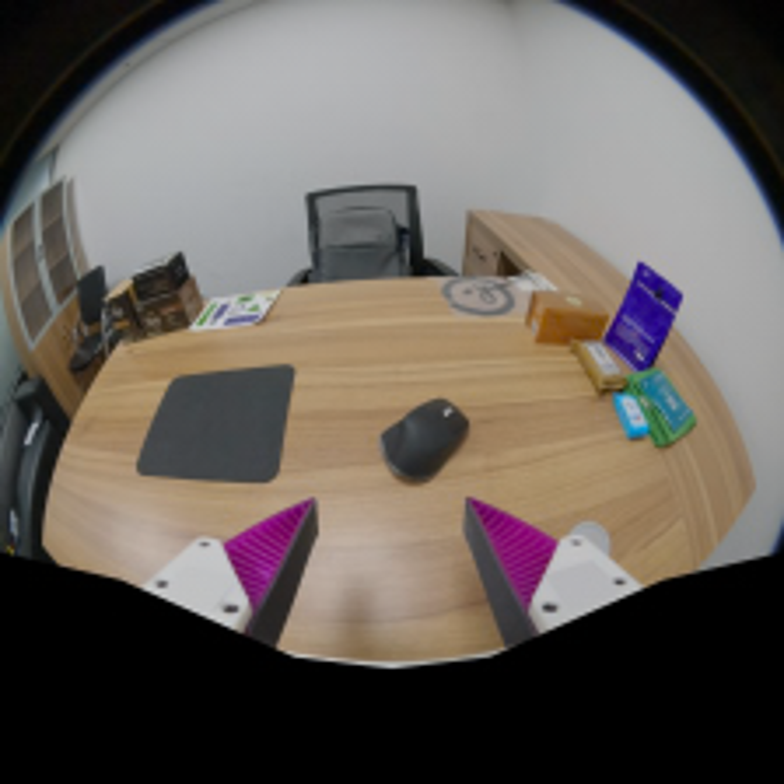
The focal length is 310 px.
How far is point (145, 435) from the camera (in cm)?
37.5
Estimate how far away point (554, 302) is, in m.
0.471
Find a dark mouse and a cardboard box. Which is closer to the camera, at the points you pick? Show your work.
Dark mouse: pixel (414, 446), depth ≈ 32.9 cm
Cardboard box: pixel (554, 316), depth ≈ 47.1 cm
Compare the depths: 32.9 < 47.1
Closer: dark mouse
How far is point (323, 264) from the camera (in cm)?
94.7
